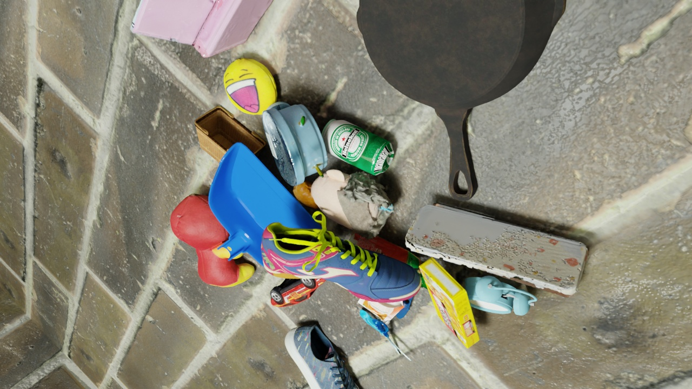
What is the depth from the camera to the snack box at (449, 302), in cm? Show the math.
Edges: (431, 257), (468, 347)
Actual span across the view ≈ 14.2 cm
Apparent span = √((468 - 431)² + (347 - 257)²) = 97 px
Focal length ≈ 500 px
Depth = focal length · actual span / apparent span = 500 · 14.2 / 97 = 73.2 cm
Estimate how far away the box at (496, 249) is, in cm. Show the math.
Edges: (411, 225), (582, 273)
Actual span across the view ≈ 23.6 cm
Apparent span = √((582 - 411)² + (273 - 225)²) = 178 px
Depth = focal length · actual span / apparent span = 500 · 23.6 / 178 = 66.3 cm
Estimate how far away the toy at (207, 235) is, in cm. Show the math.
Edges: (180, 201), (237, 284)
Actual span across the view ≈ 20.7 cm
Apparent span = √((237 - 180)² + (284 - 201)²) = 101 px
Depth = focal length · actual span / apparent span = 500 · 20.7 / 101 = 102.5 cm
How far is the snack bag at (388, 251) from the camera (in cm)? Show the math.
Edges: (351, 235), (420, 262)
Actual span across the view ≈ 11.7 cm
Apparent span = √((420 - 351)² + (262 - 235)²) = 74 px
Depth = focal length · actual span / apparent span = 500 · 11.7 / 74 = 79.1 cm
